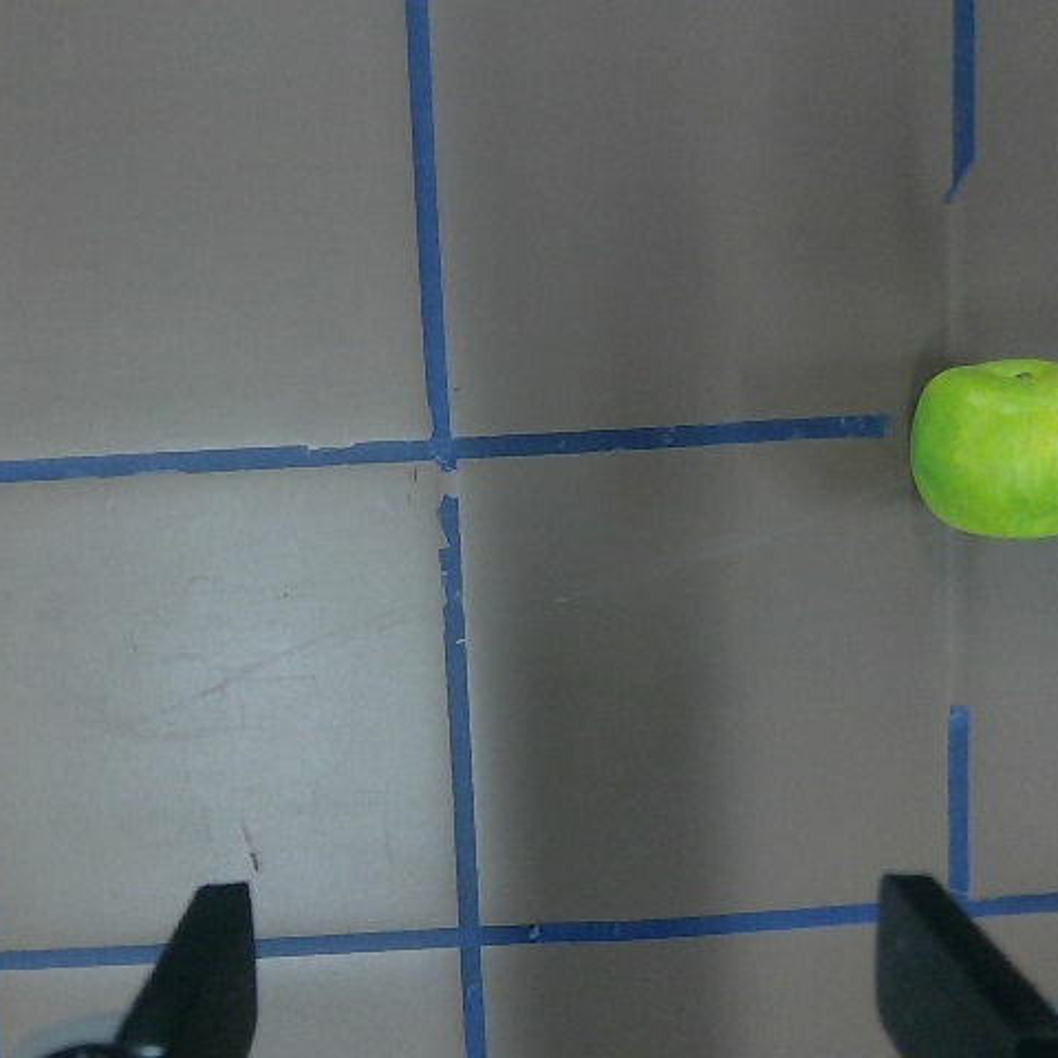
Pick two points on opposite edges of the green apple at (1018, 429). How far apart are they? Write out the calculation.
True size: about 7.6 cm
Edges: (1018, 360), (1018, 536)
Size in the image = 536 - 360 = 176 px
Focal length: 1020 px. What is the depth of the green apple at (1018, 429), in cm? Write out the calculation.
Distance = focal length * true size / size in the image = 1020 * 7.6 / 176 = 44.0 cm
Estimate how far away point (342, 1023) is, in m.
0.505
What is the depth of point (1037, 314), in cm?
46.9
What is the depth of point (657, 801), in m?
0.494
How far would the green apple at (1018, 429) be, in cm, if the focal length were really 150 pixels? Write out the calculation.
Distance = focal length * true size / size in the image = 150 * 7.6 / 176 = 6.5 cm
